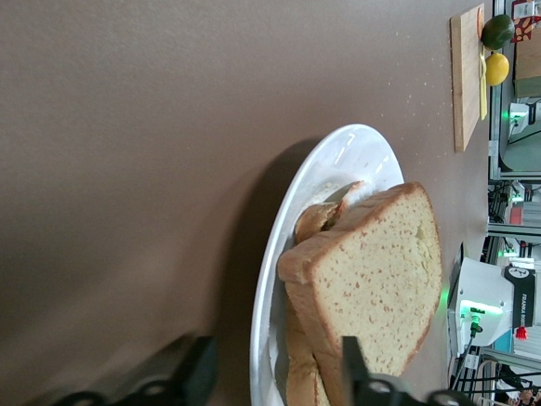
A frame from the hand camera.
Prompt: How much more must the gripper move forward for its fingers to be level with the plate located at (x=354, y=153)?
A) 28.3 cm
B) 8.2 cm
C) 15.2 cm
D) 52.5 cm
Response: B

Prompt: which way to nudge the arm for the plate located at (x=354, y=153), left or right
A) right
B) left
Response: A

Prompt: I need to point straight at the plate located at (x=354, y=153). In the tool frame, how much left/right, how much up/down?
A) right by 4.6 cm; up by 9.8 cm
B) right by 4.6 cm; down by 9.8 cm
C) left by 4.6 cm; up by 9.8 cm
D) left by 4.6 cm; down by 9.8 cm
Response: A

